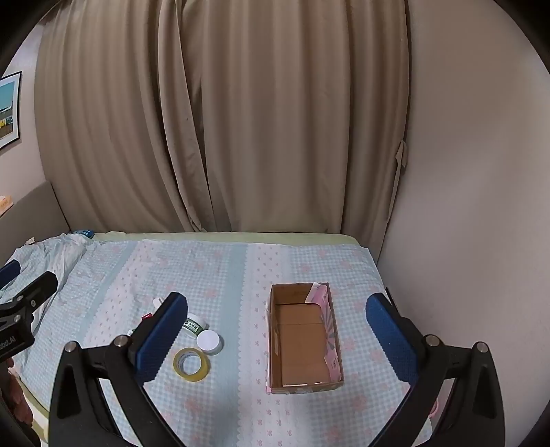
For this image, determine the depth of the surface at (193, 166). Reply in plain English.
Somewhere near 89.6 cm.

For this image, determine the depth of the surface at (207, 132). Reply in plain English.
Somewhere near 79.7 cm.

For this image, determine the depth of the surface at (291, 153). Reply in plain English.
Somewhere near 81.7 cm.

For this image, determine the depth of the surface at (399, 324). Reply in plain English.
Somewhere near 7.4 cm.

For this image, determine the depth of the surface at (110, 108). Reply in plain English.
Somewhere near 67.2 cm.

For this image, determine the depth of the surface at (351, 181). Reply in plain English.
Somewhere near 92.6 cm.

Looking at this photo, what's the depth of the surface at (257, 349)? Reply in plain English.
Roughly 52.7 cm.

